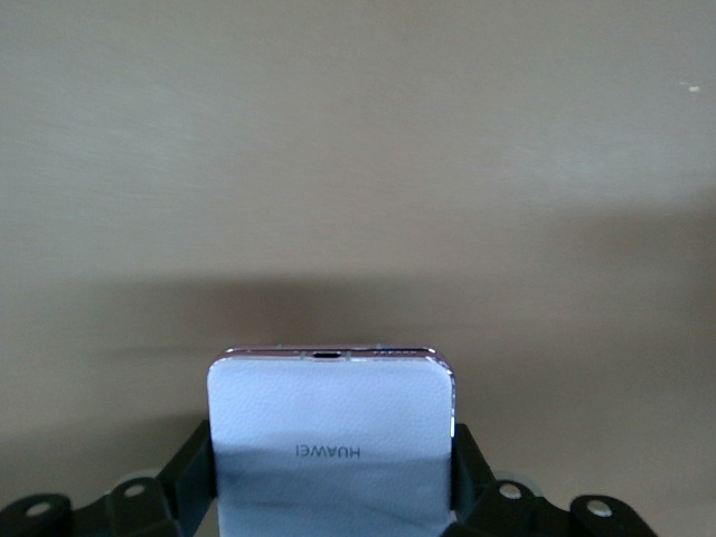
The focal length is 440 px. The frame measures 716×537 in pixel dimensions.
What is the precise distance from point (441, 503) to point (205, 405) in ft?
0.345

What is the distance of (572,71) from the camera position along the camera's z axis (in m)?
0.222

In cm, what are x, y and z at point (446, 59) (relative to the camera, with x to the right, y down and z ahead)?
(4.0, -10.0, 20.1)

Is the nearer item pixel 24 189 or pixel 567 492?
pixel 24 189

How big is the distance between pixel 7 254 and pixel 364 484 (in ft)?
0.494

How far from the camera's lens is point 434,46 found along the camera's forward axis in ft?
0.650

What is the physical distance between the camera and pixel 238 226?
0.591 ft

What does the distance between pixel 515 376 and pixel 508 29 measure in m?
0.176

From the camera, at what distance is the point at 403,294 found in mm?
208

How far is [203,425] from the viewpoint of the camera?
0.146 m

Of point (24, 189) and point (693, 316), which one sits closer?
point (24, 189)

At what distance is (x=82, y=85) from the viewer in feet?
0.519

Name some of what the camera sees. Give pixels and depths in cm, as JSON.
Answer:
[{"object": "white phone", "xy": [331, 431], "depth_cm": 13.3}]

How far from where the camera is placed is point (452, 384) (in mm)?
133

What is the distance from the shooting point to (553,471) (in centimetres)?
24.5

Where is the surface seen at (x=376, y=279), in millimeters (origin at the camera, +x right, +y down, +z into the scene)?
(7, 3, 203)

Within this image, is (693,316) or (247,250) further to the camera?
(693,316)

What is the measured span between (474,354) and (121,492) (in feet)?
0.551
